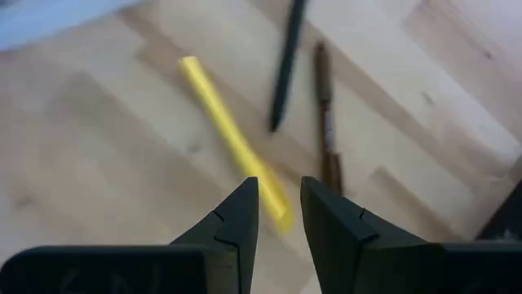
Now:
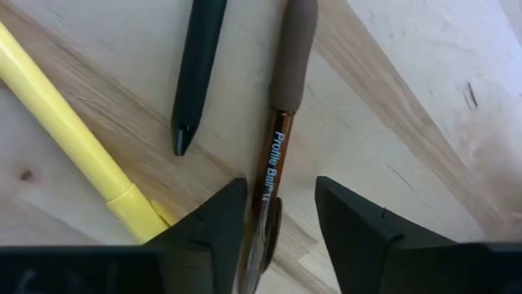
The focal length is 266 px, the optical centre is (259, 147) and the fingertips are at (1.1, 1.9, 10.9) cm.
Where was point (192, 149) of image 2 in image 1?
[280, 131]
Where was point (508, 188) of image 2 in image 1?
[476, 158]
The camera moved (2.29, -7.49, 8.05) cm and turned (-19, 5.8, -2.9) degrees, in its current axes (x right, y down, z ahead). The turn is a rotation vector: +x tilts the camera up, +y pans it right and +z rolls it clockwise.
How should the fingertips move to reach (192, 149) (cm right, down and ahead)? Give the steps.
In image 1: (280, 131)
Lens distortion: small
Corrected for the turn = (280, 131) rotated by (19, -5.8, 2.9) degrees = (257, 38)
Shift in y = 38 − 149 = -111 px
Pixels from centre = 38 − 147 = -109 px
Depth = (focal length × move down − pixels from centre × move ahead) ÷ shift = (266 × (-7.49) − (-109) × 8.05) ÷ (-111) = (-1992.34 − (-877.45)) ÷ (-111) = -1114.89 ÷ (-111) = 10.0 cm
Right of the camera = (x − centre x) × depth ÷ focal length = (192 − 259) × 10.0 ÷ 266 = -2.5 cm
Down from the camera = (y − centre y) × depth ÷ focal length = (149 − 147) × 10.0 ÷ 266 = 0.1 cm
Offset = (right, down, depth) − fingertips = (-2.5, 0.1, 10.0) − (1.1, 1.9, 10.9) = (-3.6, -1.8, -0.9) cm
Would closing now pinch that exact spot? no
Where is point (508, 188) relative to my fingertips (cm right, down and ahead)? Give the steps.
In image 1: (476, 158)
Lens distortion: small
Corrected for the turn = (476, 158) rotated by (19, -5.8, 2.9) degrees = (442, 80)
Shift in y = 80 − 188 = -108 px
Pixels from centre = 80 − 147 = -67 px
Depth = (focal length × move down − pixels from centre × move ahead) ÷ shift = (266 × (-7.49) − (-67) × 8.05) ÷ (-108) = (-1992.34 − (-539.35)) ÷ (-108) = -1452.99 ÷ (-108) = 13.5 cm
Right of the camera ≈ 12.8 cm
Down from the camera ≈ 2.1 cm
Offset = (right, down, depth) − fingertips = (12.8, 2.1, 13.5) − (1.1, 1.9, 10.9) = (11.7, 0.2, 2.6) cm
Would closing now pinch that exact spot? no
